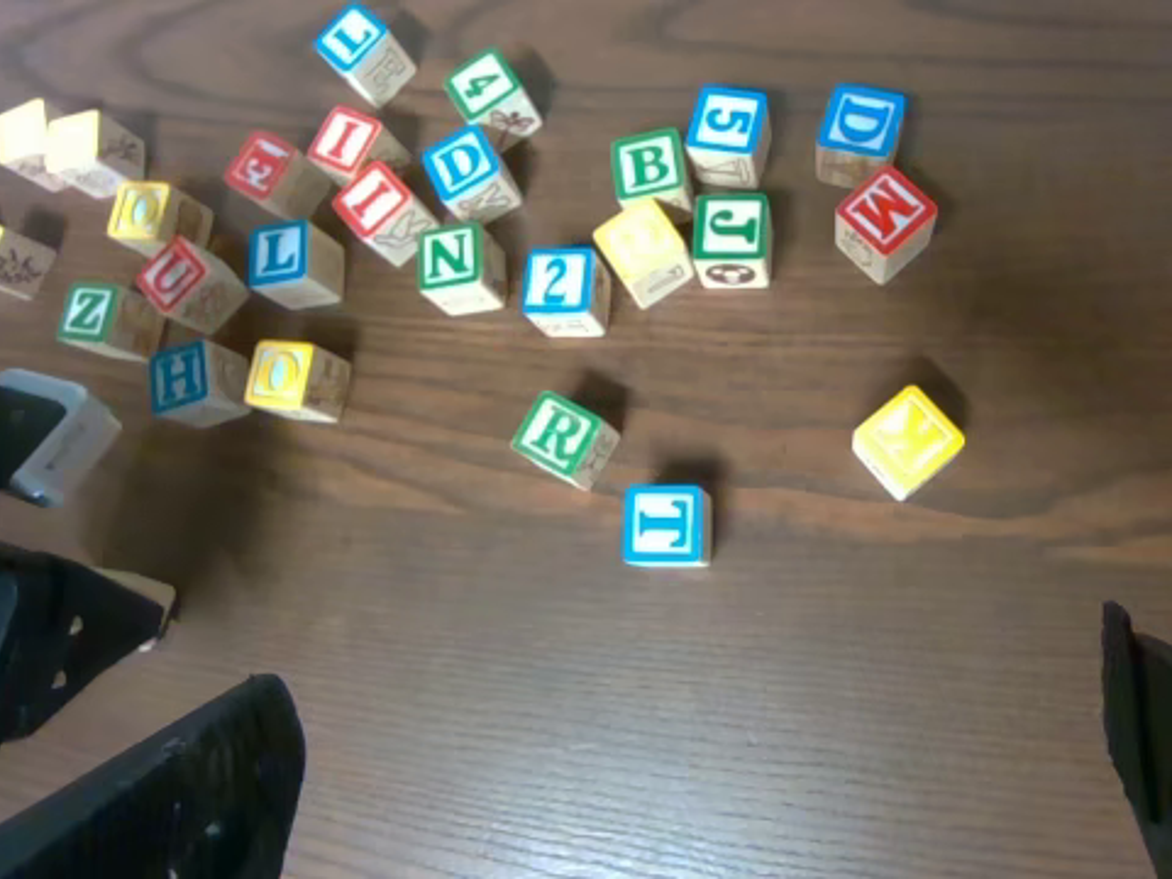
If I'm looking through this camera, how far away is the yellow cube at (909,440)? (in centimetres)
~29.7 cm
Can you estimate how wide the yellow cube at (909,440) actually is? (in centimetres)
~3.5 cm
